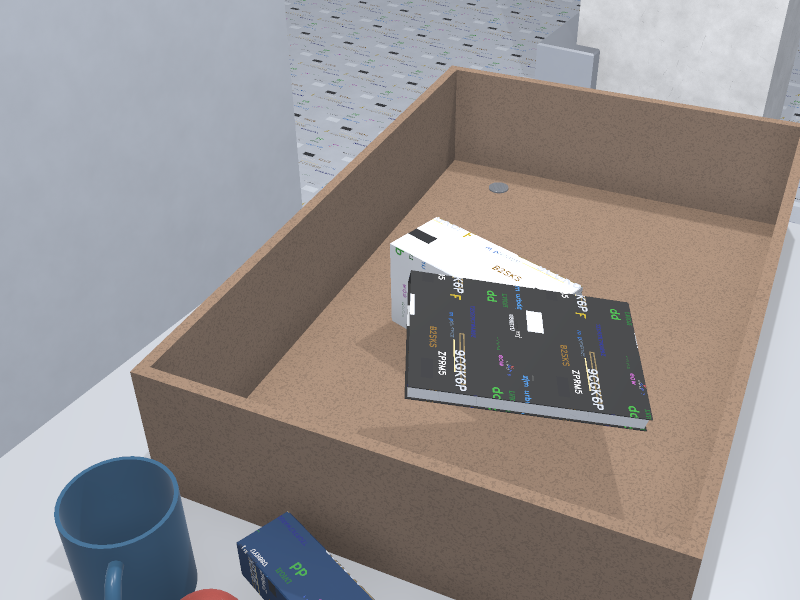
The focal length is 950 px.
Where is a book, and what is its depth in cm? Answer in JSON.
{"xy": [523, 352], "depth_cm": 71.4}
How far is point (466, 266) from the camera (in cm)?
82.5
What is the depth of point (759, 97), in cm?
206.2
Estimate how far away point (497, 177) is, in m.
1.133
